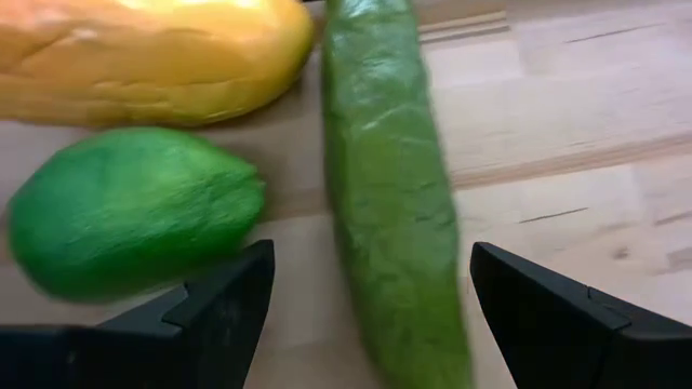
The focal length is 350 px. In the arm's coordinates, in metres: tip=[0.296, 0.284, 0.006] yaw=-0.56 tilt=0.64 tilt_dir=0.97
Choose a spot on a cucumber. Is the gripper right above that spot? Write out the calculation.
Cucumber: pixel (395, 195)
Where the gripper would land: (380, 258)
Error right in the picture: about 0.002 m
Error up in the picture: about 0.017 m
Picture right, in the arm's axes = (cos(yaw), sin(yaw)) = (cos(-0.56), sin(-0.56)) = (0.847, -0.531)
Picture up, in the arm's axes = (-sin(yaw), cos(yaw)) = (0.531, 0.847)
Move = error right * picture right + error up * picture up = 0.002 * (0.847, -0.531) + 0.017 * (0.531, 0.847) = (0.011, 0.013) m
Goal = tip + move = (0.296, 0.284) + (0.011, 0.013) = (0.307, 0.297) m
Distance to move = sqrt(0.011^2 + 0.013^2) = 0.017 m
Lined up (within 0.02 m)? 0.017 < 0.02, so yes
